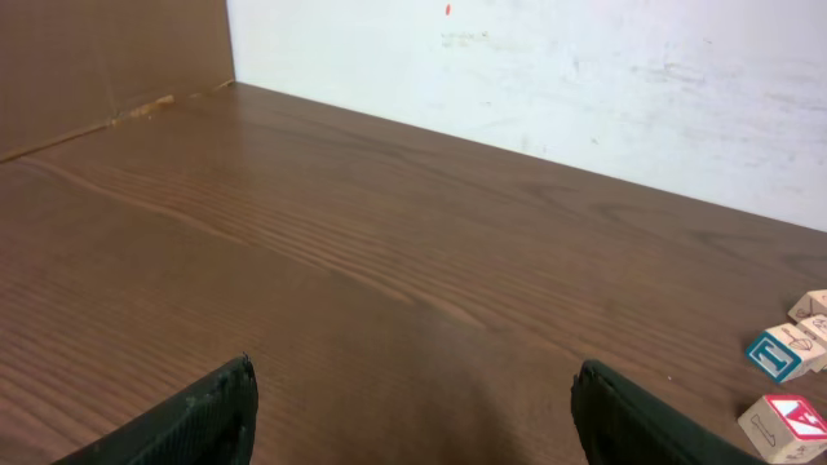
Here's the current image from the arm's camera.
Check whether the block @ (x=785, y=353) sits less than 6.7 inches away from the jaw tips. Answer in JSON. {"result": false}
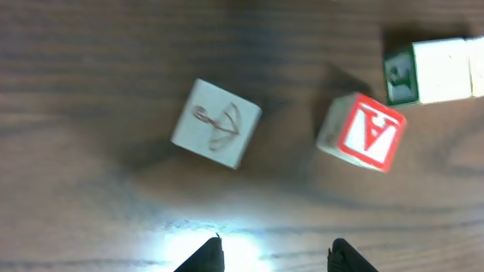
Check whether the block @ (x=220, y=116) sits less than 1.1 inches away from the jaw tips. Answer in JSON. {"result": false}
